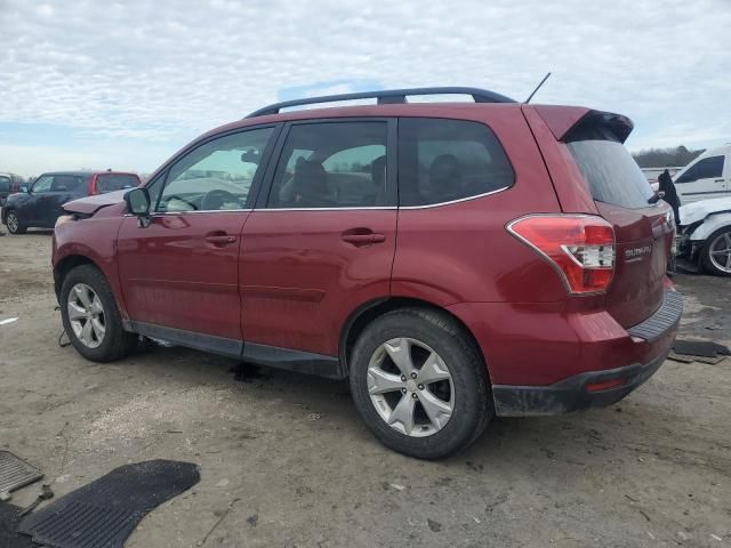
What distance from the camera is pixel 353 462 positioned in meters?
3.17

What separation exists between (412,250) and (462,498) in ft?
3.95

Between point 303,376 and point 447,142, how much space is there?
2.23 m

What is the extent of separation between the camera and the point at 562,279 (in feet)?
8.70

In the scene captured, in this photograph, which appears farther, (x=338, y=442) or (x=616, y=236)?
(x=338, y=442)

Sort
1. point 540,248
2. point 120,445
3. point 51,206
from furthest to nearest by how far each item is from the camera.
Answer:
point 51,206 → point 120,445 → point 540,248

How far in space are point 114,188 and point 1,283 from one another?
648cm

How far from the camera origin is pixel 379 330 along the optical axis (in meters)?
3.16

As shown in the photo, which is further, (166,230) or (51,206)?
(51,206)

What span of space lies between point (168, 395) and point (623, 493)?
2887 millimetres

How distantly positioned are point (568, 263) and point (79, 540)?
2408mm

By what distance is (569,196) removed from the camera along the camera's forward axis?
2.73 metres

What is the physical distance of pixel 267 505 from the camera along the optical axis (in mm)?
2775

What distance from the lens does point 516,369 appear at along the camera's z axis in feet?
9.11

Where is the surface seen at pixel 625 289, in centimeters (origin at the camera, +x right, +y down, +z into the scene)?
(123, 7, 286)

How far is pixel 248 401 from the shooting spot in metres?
4.03

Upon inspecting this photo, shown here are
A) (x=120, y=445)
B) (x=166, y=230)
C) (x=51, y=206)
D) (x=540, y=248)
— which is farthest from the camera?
(x=51, y=206)

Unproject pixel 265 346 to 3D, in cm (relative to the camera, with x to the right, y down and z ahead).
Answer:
(-61, 45, 370)

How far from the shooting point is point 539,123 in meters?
2.92

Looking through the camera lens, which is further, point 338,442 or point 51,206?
point 51,206

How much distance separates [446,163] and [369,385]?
1.24 m

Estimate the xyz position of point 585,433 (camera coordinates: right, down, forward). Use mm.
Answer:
(1287, 932, 3520)

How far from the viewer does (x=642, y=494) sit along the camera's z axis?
2834mm
